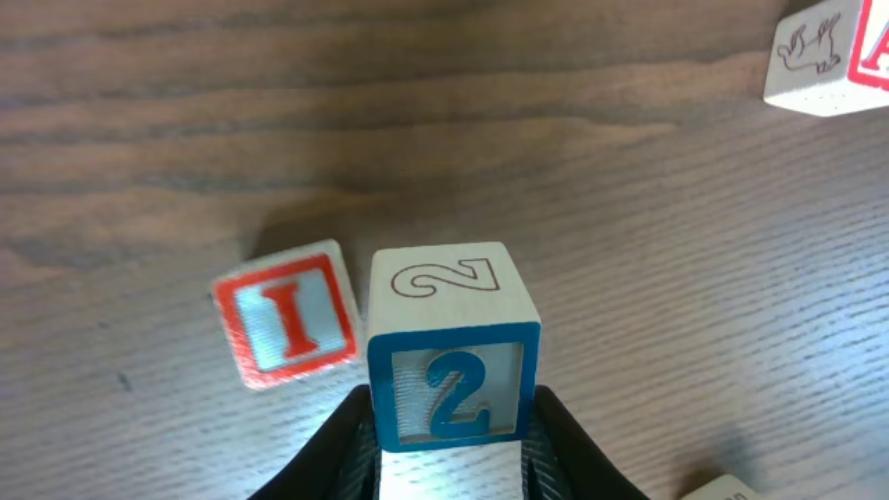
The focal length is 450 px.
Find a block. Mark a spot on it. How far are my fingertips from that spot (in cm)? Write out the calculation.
Where the fingertips would meet: pixel (443, 410), depth ~ 9.5 cm
Block: pixel (452, 314), depth ~ 7.8 cm
Ahead = object depth - fingertip depth = 7.8 - 9.5 = -1.7 cm
Right of the fingertips ~ 0.2 cm
Down from the fingertips ~ -2.3 cm
Distance = sqrt(ahead**2 + right**2 + down**2) = sqrt((-1.7)**2 + 0.2**2 + (-2.3)**2) = 2.9 cm
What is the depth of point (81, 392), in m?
0.136
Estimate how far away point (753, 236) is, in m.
0.171
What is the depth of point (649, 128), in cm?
15.8
